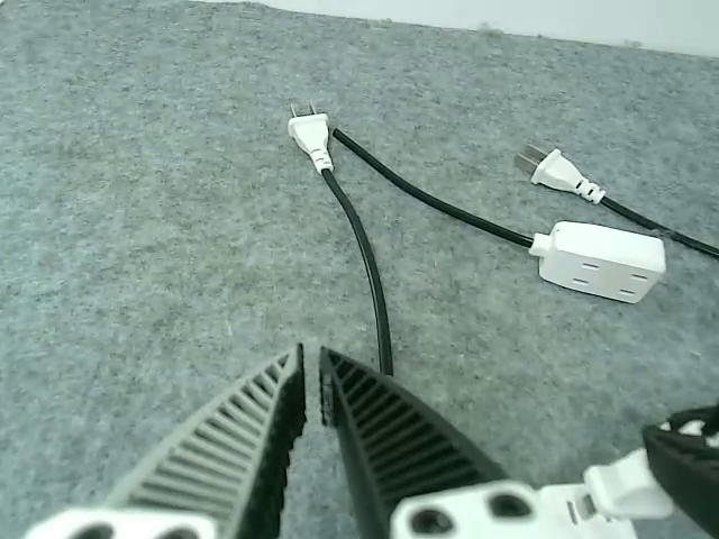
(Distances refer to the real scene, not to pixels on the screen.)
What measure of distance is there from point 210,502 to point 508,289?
7.95 inches

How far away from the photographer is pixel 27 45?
351 mm

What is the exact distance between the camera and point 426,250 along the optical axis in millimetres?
264

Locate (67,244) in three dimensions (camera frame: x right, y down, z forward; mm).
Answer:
(-141, -12, 248)

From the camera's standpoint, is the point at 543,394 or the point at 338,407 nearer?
the point at 338,407

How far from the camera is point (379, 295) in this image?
0.236 metres

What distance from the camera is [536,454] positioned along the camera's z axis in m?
0.204

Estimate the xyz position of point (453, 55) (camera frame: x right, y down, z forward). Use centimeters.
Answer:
(7.2, -16.2, 38.4)

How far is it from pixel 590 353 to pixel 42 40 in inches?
15.85

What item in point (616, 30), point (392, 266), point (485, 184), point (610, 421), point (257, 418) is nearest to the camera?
point (257, 418)

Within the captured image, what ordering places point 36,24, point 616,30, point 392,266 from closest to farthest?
1. point 392,266
2. point 36,24
3. point 616,30

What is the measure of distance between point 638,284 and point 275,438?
0.675 ft

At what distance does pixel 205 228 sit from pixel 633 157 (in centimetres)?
26.9

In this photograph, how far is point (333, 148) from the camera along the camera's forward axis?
307 mm

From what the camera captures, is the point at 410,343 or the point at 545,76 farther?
the point at 545,76

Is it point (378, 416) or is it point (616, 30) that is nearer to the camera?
point (378, 416)

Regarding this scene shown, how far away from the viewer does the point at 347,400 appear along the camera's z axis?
10.7 cm

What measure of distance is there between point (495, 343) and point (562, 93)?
223 mm

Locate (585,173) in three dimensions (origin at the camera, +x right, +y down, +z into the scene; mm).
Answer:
(140, -59, 314)

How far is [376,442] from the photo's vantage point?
0.095 m

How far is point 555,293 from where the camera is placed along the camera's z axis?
0.834 ft

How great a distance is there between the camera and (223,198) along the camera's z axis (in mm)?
275

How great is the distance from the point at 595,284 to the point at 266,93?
0.761 ft
